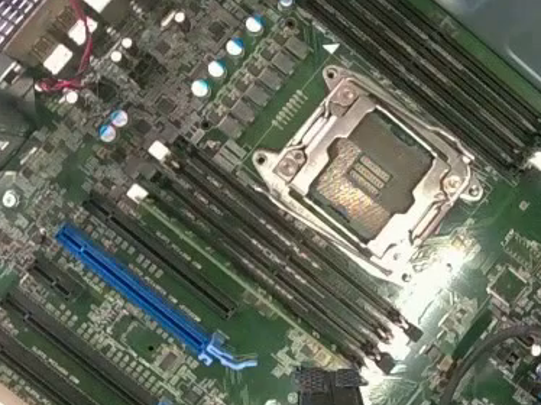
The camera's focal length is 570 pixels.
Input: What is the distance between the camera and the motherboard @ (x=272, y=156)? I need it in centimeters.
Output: ~28.4 cm.
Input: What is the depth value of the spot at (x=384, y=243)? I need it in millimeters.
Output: ~283 mm.
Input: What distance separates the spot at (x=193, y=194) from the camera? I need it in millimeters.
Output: ~285 mm.
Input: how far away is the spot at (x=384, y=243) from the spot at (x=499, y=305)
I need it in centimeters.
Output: ~7.0 cm.
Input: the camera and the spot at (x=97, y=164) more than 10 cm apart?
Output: Yes.
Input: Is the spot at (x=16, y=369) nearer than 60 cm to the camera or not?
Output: Yes.
